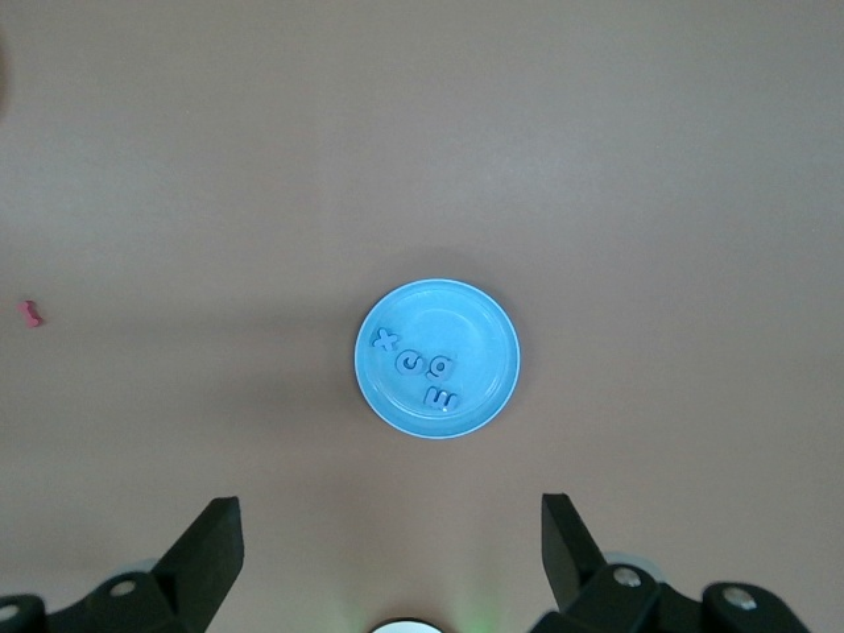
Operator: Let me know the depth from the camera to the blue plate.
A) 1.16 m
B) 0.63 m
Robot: B
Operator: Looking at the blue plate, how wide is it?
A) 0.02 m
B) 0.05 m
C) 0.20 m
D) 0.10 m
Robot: C
